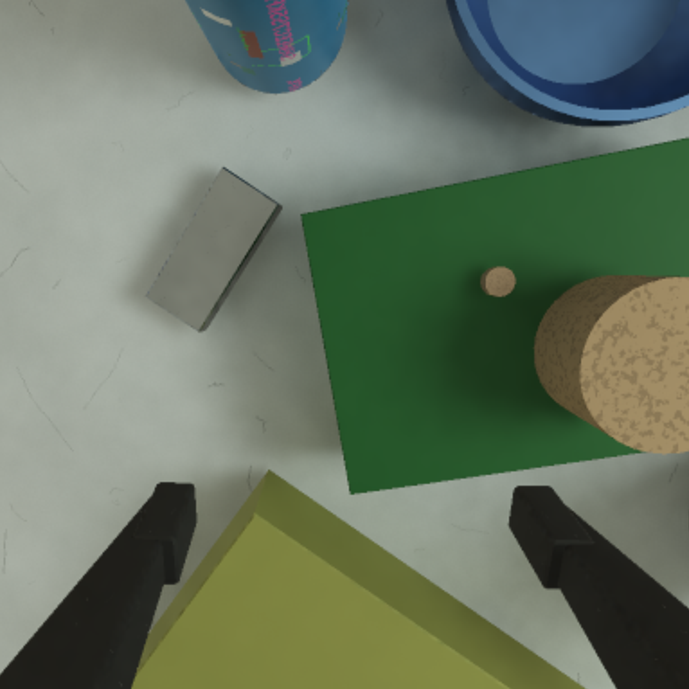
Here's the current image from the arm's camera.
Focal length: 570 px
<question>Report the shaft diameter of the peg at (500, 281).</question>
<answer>1 cm</answer>
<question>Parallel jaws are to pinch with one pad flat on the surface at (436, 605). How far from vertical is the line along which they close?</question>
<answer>90 degrees</answer>
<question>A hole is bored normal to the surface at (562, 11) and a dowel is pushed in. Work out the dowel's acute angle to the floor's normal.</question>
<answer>0 degrees</answer>
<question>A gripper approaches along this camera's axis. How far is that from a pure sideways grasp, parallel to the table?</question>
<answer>82 degrees</answer>
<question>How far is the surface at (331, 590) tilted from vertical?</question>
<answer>90 degrees</answer>
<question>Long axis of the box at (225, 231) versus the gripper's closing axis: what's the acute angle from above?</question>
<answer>57 degrees</answer>
